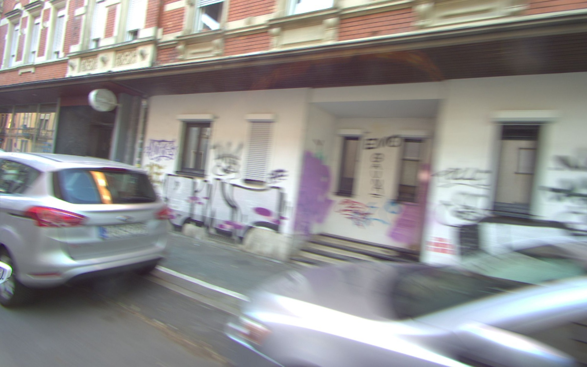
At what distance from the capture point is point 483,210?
14.8ft

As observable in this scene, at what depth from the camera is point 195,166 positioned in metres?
7.54

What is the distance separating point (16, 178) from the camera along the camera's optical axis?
334cm

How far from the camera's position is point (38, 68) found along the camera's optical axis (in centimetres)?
1191

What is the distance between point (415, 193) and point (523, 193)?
1.94 metres

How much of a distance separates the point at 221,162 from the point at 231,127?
83cm

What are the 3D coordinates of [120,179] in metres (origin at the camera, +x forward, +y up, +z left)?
(3.60, 0.14, 2.07)

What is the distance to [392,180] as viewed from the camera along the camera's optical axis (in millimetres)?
6338

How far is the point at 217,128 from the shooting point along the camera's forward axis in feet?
23.4

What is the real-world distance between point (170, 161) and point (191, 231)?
75.6 inches

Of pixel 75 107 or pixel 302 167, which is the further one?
pixel 75 107

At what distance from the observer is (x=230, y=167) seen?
22.3ft

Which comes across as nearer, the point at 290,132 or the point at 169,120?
the point at 290,132

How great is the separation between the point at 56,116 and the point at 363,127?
10057mm

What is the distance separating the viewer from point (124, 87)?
767 centimetres

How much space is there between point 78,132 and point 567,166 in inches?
513

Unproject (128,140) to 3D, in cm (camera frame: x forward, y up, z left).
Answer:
(849, 140, 468)

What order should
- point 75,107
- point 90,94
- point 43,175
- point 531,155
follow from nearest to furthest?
1. point 43,175
2. point 531,155
3. point 90,94
4. point 75,107

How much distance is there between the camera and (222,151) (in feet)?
23.0

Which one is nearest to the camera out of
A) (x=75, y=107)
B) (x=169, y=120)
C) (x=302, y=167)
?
(x=302, y=167)

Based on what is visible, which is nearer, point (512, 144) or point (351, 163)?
point (512, 144)

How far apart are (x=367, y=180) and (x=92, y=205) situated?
5.05 meters

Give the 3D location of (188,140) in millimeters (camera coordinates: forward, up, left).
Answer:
(7807, 1270, 2752)
